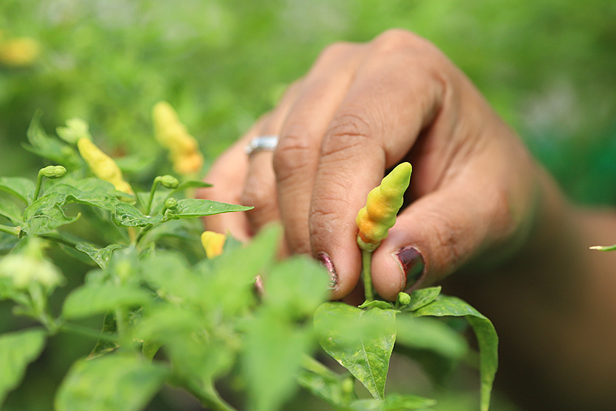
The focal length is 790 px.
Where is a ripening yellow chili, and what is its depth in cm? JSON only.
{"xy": [382, 208], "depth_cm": 22.1}
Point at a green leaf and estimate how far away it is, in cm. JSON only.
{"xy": [481, 335], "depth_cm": 21.9}
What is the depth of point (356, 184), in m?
0.255
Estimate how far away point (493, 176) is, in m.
0.301
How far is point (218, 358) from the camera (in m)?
0.161
